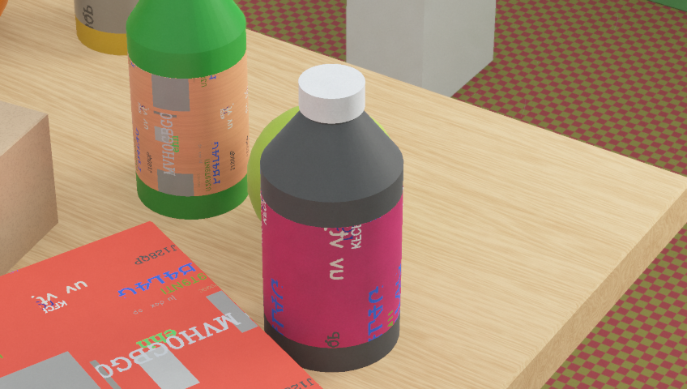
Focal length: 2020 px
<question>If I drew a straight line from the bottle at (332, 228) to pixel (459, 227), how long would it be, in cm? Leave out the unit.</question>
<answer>16.0</answer>
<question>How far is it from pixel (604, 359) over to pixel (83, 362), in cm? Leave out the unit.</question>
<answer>148.5</answer>
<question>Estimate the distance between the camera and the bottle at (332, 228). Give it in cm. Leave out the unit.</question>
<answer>91.1</answer>
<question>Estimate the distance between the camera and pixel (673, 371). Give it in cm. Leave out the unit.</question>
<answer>232.8</answer>
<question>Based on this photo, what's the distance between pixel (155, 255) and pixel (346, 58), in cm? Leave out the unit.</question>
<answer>192.5</answer>
